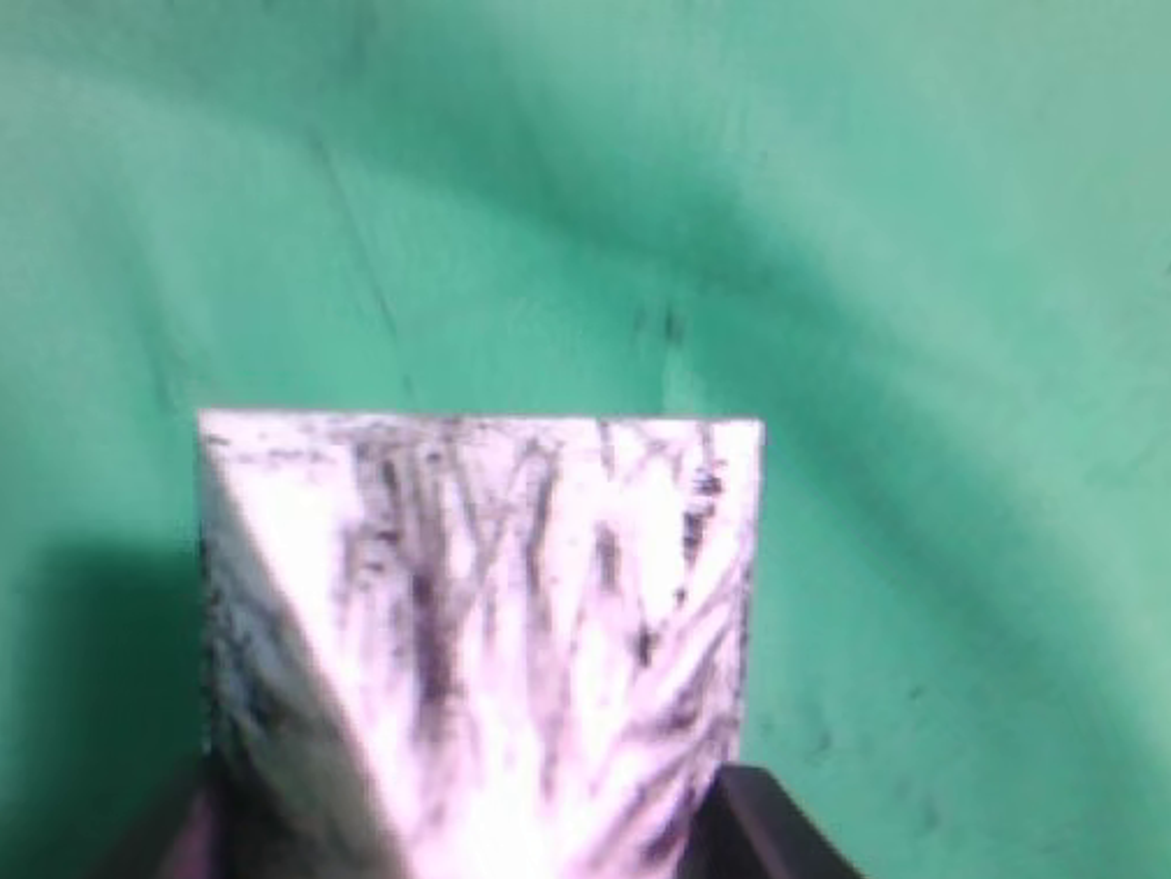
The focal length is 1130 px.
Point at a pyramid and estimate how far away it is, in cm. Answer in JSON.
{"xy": [474, 643], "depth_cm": 10.0}
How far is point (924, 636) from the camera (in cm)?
19.0
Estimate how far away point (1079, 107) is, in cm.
17.9
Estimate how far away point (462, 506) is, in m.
0.10
